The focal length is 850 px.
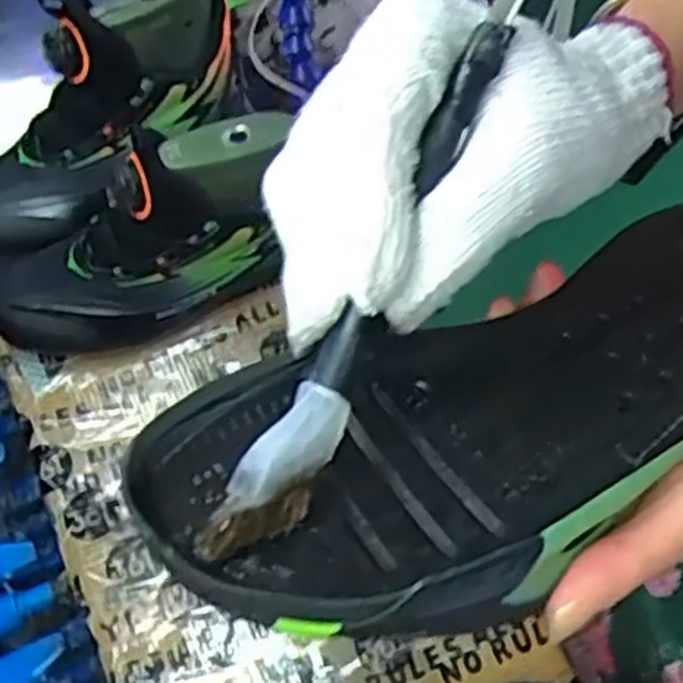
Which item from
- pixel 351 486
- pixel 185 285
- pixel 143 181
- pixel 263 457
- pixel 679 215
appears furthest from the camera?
pixel 185 285

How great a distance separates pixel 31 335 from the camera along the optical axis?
1.889 feet

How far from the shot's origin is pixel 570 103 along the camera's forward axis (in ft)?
0.81

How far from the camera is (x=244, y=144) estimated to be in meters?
0.53

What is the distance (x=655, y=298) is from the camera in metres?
0.31

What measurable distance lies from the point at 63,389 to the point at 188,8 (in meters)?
0.28

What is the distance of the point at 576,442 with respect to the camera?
27.3 centimetres

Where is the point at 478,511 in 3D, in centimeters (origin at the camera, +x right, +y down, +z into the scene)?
(4.2, 5.2, 26.0)

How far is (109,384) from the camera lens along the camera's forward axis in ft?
1.93

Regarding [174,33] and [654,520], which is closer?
[654,520]

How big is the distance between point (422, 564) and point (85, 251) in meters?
0.41

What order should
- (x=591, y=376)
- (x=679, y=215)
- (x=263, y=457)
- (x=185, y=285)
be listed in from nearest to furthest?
(x=263, y=457) < (x=591, y=376) < (x=679, y=215) < (x=185, y=285)

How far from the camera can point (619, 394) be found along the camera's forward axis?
11.27 inches

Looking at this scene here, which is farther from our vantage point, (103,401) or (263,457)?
(103,401)

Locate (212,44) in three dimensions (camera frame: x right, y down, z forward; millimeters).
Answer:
(-94, -216, 628)

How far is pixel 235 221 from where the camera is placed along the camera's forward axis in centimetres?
55.6

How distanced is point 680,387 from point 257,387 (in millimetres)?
142

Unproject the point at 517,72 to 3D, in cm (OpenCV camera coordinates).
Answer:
(5.1, -7.8, 24.6)

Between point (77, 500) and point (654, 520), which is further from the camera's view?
point (77, 500)

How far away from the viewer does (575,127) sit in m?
0.24

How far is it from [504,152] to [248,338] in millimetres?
376

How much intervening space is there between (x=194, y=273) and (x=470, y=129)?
1.169ft

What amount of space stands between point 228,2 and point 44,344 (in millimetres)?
279
